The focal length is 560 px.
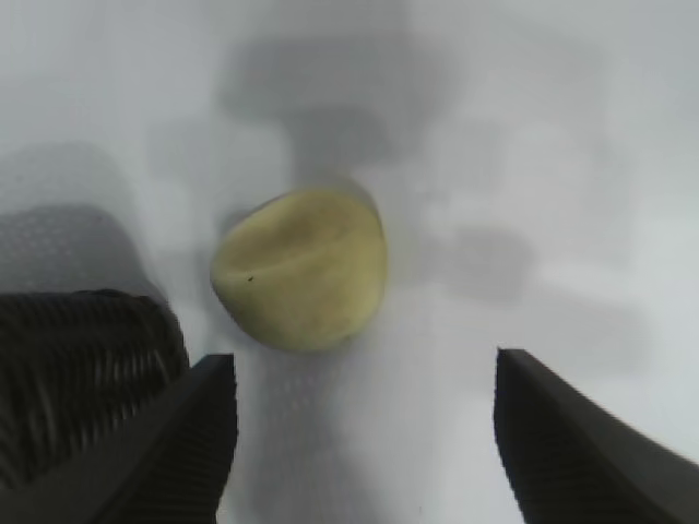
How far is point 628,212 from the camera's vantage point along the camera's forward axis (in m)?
0.185

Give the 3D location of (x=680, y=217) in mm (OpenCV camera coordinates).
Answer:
(104, -10, 179)

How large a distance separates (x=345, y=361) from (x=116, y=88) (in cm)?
16.8

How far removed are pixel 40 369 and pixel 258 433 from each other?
104 mm

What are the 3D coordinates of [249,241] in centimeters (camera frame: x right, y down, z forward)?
(-3.5, -0.3, 18.8)

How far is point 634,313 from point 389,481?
4.38 inches

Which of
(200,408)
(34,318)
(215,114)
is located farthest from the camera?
(215,114)

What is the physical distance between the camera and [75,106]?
27.9 cm

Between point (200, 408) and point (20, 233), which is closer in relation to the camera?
point (200, 408)

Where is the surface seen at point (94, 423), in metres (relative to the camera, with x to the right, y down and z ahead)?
(-0.084, 0.056, 0.183)

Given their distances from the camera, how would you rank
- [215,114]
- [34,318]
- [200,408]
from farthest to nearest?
[215,114], [34,318], [200,408]

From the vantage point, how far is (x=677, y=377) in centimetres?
18.0

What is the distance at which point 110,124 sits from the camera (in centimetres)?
26.9

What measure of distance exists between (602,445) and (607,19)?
0.509ft

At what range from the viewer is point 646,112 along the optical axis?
0.182m

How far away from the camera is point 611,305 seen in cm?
18.7

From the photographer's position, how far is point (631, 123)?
0.184m

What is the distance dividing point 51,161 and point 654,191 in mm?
272

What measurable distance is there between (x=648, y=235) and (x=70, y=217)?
0.838 ft

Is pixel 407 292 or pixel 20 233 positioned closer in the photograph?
pixel 407 292

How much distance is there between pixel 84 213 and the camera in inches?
10.88

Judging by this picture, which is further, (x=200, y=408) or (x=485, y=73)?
(x=485, y=73)

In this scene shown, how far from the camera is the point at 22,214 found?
0.973 ft
